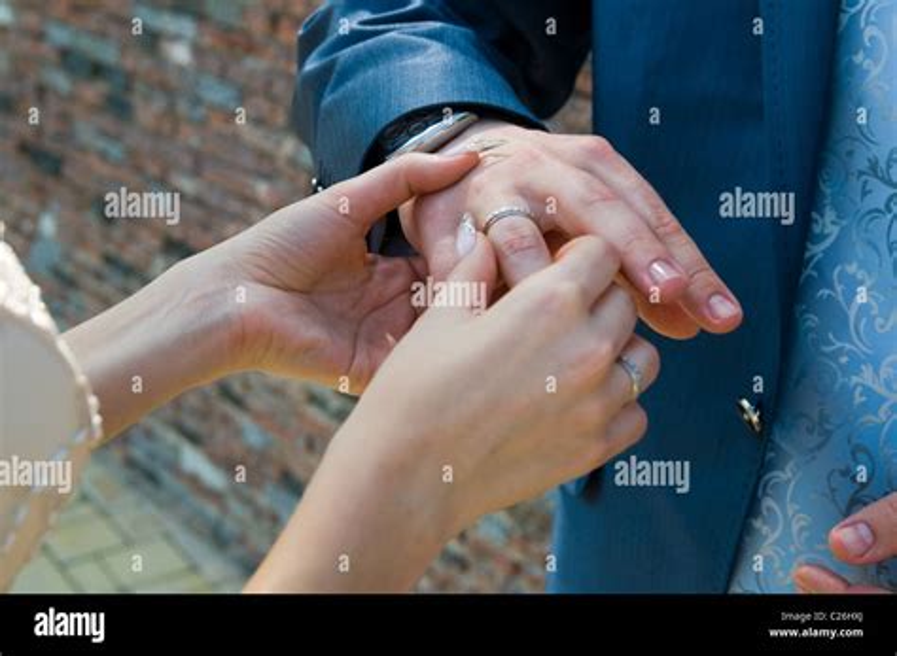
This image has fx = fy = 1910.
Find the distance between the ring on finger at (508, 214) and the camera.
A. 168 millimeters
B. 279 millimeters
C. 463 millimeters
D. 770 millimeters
D. 770 millimeters
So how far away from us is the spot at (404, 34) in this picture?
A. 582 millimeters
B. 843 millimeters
B. 843 millimeters
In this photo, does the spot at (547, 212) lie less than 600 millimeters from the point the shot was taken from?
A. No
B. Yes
A. No
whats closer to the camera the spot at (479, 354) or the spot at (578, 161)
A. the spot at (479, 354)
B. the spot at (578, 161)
A. the spot at (479, 354)
